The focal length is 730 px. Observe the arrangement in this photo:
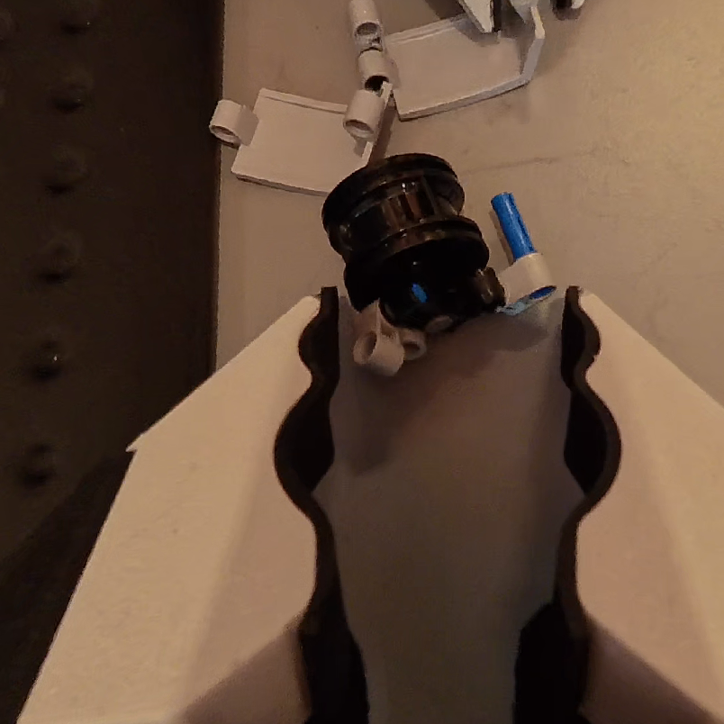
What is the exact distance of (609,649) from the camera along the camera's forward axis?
66mm

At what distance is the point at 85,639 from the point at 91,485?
0.023 m

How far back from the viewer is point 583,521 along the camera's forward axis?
79 mm

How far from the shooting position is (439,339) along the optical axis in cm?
16.1

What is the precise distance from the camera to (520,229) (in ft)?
0.492

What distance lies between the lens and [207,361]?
17.2 cm

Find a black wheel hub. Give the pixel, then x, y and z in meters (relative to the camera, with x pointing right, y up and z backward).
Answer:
[405,240], at (0.010, 0.022, -0.137)

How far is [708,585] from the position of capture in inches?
2.75

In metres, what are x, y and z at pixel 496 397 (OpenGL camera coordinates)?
(0.030, -0.008, -0.154)

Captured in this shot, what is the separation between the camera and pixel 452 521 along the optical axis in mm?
149

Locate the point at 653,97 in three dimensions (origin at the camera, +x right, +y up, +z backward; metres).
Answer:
(0.070, 0.062, -0.163)

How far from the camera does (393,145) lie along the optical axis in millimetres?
179
